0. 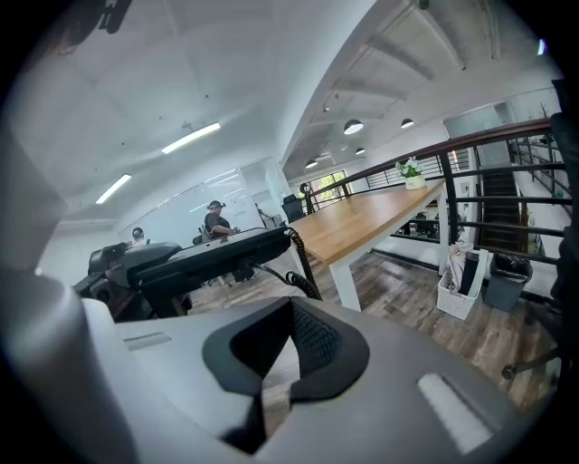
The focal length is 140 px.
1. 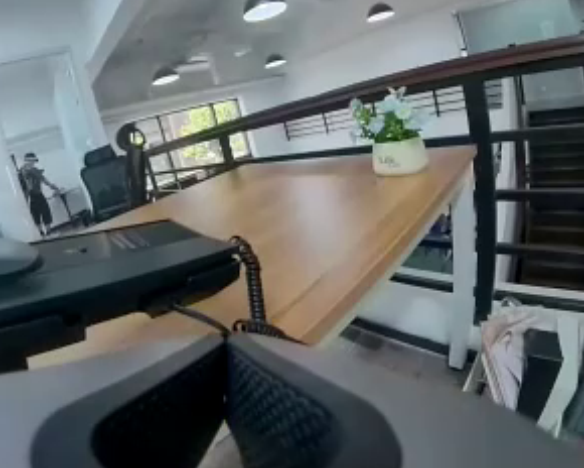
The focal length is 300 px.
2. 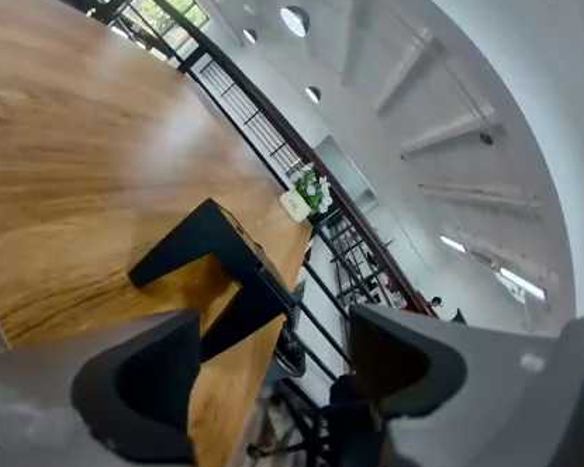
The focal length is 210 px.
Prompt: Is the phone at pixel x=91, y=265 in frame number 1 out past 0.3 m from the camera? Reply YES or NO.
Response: NO

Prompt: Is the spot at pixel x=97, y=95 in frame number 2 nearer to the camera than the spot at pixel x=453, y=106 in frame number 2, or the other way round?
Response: spot at pixel x=97, y=95 in frame number 2

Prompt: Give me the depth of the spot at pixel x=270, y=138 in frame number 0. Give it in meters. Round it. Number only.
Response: 3.2

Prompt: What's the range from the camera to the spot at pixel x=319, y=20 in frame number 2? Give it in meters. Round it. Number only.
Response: 3.1

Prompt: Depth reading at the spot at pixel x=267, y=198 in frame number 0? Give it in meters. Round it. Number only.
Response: 4.0

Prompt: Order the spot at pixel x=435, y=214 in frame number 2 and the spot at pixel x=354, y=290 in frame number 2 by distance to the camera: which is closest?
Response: spot at pixel x=354, y=290 in frame number 2

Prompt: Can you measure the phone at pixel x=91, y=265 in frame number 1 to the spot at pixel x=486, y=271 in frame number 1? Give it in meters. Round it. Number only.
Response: 1.1

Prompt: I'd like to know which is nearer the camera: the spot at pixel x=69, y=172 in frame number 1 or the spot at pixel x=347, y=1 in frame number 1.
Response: spot at pixel x=69, y=172 in frame number 1

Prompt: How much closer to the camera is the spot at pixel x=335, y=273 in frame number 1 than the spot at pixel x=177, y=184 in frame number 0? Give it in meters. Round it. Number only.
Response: 2.4

